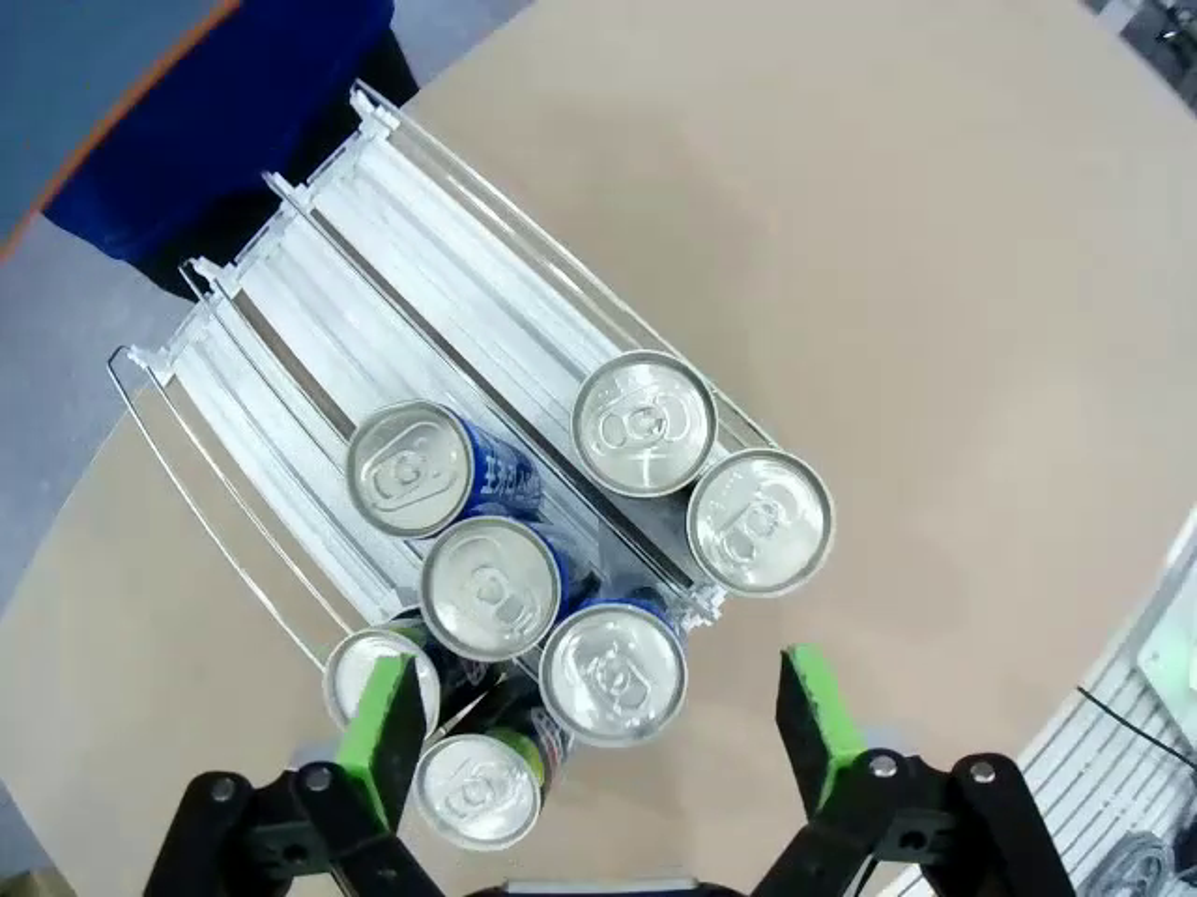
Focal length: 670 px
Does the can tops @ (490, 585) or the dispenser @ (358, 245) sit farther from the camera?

dispenser

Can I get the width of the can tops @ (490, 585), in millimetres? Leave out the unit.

52

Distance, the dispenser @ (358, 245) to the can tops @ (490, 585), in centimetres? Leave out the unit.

26.8

